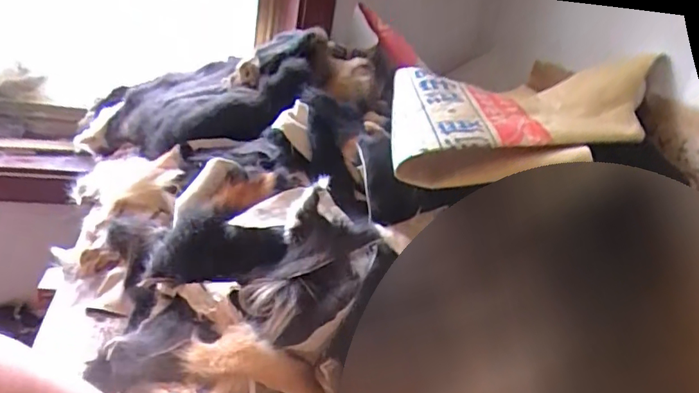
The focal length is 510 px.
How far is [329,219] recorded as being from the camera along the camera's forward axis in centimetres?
53.8

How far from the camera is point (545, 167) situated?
0.591 m

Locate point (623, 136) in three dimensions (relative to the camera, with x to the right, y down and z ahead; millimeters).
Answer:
(324, -71, 601)

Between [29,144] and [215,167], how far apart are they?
0.575m

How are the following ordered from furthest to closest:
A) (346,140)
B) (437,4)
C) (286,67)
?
(437,4)
(286,67)
(346,140)

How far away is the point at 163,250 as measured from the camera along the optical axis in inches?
22.31

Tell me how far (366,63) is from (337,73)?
0.305 ft

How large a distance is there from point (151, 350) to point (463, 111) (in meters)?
0.441

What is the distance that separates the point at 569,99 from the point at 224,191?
0.450 metres

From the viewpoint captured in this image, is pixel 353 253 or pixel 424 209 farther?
pixel 424 209

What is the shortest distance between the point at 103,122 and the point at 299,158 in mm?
415

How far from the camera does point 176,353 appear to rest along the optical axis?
487 mm

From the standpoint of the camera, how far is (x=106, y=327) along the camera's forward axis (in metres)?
0.573

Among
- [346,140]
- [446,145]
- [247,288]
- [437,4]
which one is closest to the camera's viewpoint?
[247,288]

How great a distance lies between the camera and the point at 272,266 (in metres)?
0.541

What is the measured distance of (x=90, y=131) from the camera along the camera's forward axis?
3.048 ft

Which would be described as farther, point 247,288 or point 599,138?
point 599,138

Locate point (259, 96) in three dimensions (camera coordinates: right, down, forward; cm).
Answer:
(-13.5, -15.0, 76.3)

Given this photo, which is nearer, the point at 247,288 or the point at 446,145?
the point at 247,288

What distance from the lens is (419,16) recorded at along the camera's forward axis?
88.7cm

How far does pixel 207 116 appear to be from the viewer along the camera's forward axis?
0.752 meters

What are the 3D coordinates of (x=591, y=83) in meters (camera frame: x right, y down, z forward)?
(0.311, -0.145, 0.653)

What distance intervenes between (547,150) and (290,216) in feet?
1.002
